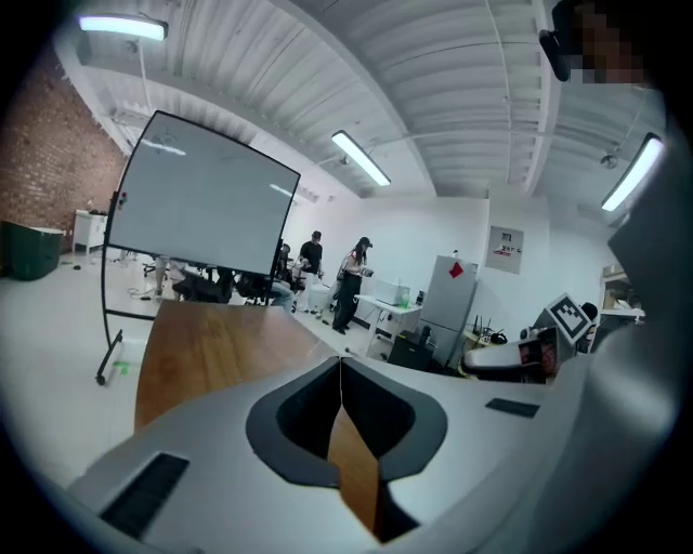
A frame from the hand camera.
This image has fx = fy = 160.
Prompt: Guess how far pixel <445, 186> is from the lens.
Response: 2.58 m

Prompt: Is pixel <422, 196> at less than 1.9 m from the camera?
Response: No

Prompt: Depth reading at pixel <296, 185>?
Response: 1.23 m

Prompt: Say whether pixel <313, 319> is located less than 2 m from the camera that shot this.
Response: No

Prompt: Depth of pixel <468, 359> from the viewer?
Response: 0.18 m

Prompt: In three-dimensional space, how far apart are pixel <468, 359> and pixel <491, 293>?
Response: 2.44 m

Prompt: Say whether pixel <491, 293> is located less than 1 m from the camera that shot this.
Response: No

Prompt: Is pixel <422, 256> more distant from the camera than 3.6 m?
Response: No

